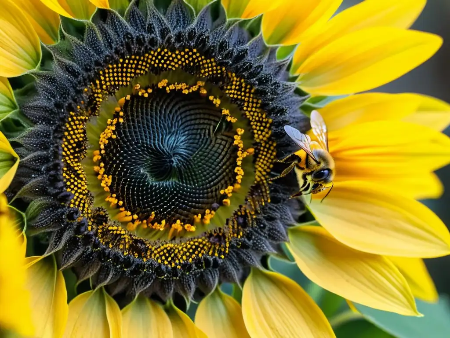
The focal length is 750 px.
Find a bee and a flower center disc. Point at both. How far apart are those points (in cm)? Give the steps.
Bee: at (310, 158), depth: about 13.6 cm
Flower center disc: at (169, 156), depth: about 13.5 cm
Gap in the image plane: about 2.6 cm
Depth gap = 13.6 - 13.5 = 0.1 cm
Total distance = sqrt(gap in the image plane^2 + depth gap^2) = sqrt(2.6^2 + 0.1^2) = 2.6 cm
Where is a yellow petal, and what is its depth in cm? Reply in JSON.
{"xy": [366, 60], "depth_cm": 14.0}
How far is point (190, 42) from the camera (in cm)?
13.4
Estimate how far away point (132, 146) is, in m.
0.136
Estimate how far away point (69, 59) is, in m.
0.129
